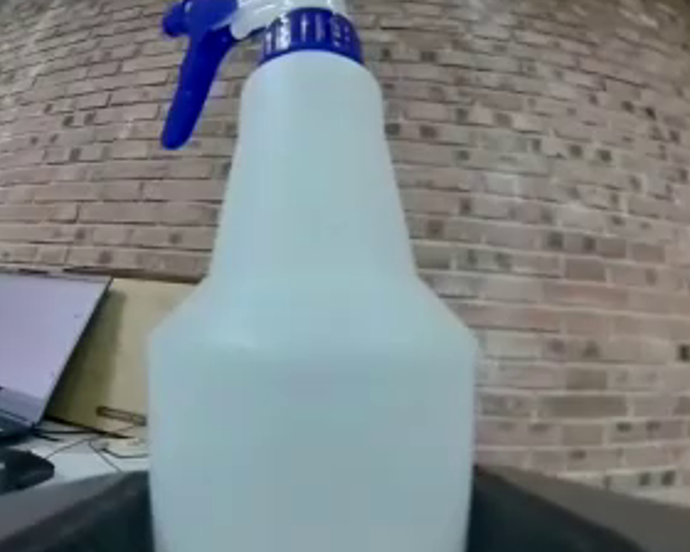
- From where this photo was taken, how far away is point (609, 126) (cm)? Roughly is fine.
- Roughly 84 centimeters from the viewpoint.
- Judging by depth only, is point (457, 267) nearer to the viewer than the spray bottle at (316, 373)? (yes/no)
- No.
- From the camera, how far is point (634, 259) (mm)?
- Approximately 766 millimeters.
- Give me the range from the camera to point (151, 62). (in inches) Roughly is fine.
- Point (151, 62) sits about 35 inches away.
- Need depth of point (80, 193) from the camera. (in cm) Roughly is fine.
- 81 centimeters or so.
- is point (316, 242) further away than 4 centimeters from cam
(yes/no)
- Yes.
